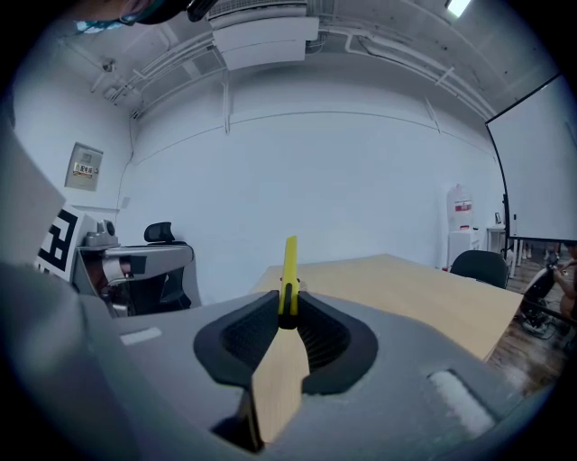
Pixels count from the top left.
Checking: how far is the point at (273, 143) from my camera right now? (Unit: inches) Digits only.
40.7
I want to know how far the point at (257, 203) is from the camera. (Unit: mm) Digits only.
1051
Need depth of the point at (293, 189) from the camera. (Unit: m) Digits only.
1.035
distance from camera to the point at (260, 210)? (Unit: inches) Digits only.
41.4
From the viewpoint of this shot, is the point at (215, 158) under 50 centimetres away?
no
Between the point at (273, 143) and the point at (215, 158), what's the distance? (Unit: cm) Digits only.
54.5
